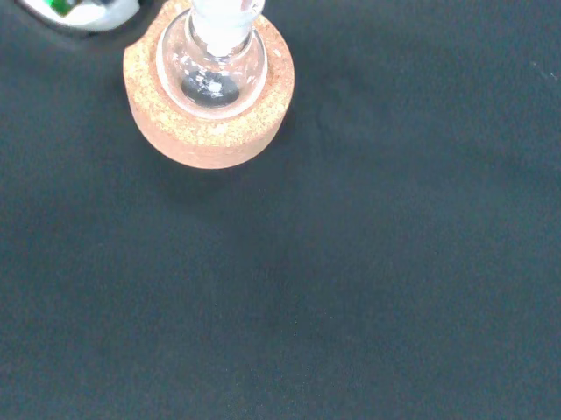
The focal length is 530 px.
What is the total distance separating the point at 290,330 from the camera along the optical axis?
255 millimetres

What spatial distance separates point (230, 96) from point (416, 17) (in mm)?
138

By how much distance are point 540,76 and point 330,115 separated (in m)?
0.13

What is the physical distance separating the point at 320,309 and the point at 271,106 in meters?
0.10

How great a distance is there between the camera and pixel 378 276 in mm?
270

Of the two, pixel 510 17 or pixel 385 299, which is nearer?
pixel 385 299

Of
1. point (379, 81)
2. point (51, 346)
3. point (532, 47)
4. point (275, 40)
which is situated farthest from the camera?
point (532, 47)

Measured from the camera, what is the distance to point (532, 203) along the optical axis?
0.30m

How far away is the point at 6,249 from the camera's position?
0.789 ft

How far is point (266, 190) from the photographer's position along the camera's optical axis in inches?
10.63

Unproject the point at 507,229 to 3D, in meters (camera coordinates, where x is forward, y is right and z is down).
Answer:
(0.290, 0.121, 0.010)

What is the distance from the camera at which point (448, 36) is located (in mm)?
314

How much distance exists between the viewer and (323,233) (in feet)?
0.89

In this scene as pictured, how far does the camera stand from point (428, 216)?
11.15 inches

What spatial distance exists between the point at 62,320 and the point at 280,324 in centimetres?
9.8

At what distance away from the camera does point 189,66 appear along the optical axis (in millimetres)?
231

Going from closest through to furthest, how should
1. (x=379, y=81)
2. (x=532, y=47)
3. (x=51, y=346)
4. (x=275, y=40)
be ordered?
(x=51, y=346)
(x=275, y=40)
(x=379, y=81)
(x=532, y=47)

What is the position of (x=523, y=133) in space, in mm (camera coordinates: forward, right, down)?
(307, 137, -44)

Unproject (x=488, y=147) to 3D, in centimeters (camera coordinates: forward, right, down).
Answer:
(30.1, 11.5, -3.5)

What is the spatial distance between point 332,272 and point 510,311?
96mm

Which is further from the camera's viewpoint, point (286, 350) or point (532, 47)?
point (532, 47)

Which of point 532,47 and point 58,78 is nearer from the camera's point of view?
point 58,78

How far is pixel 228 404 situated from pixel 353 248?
0.10 m
